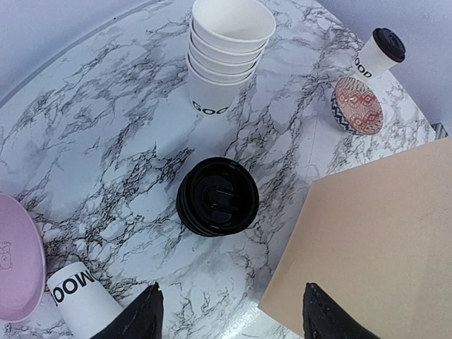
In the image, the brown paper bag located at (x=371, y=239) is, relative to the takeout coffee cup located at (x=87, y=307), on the right.
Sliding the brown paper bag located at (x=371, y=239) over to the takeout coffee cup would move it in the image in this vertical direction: down.
